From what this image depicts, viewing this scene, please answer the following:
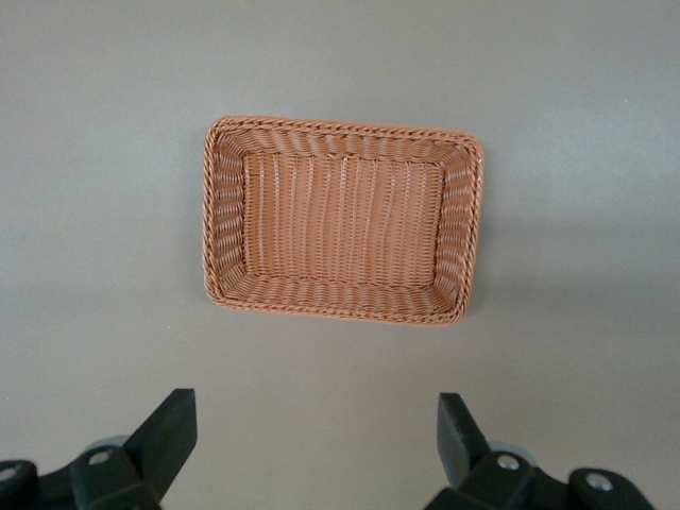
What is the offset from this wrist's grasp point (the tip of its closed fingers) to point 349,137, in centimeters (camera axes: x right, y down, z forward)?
(1.7, -21.4, 34.7)

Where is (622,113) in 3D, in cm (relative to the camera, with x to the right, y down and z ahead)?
(37.2, -19.6, 54.5)

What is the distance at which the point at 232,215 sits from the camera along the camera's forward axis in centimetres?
56.1

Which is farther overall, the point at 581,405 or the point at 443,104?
the point at 581,405

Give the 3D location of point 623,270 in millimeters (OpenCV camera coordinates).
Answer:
(396, 15, 577)

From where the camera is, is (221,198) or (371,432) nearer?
(221,198)

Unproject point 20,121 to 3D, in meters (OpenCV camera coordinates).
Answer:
(-0.455, -0.194, 0.576)

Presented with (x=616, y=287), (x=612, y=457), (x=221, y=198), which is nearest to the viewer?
(x=221, y=198)

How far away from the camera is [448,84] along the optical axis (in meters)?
0.55

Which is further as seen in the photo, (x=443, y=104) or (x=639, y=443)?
(x=639, y=443)

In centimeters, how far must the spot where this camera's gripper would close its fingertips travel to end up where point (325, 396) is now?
48.3

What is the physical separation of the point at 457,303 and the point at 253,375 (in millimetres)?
321

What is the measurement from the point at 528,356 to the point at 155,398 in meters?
0.57

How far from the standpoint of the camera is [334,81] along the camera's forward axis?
1.812 feet

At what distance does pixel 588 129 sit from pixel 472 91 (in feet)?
0.54

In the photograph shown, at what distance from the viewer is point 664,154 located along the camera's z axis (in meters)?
0.55

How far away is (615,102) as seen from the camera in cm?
54.3

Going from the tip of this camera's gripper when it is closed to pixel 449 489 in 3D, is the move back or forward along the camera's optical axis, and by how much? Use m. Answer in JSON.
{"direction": "back", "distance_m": 0.075}

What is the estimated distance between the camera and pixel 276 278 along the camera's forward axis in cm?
59.2

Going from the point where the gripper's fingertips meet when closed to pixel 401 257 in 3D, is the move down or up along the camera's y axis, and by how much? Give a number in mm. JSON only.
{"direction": "up", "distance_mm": 65}

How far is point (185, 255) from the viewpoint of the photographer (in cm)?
59.8

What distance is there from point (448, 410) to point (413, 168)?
1.523 feet

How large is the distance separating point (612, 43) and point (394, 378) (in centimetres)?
54.2

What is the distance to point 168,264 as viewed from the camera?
0.60 meters

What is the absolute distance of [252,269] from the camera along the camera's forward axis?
1.948 feet

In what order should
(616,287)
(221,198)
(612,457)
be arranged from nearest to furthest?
(221,198)
(616,287)
(612,457)

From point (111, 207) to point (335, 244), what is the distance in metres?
0.33
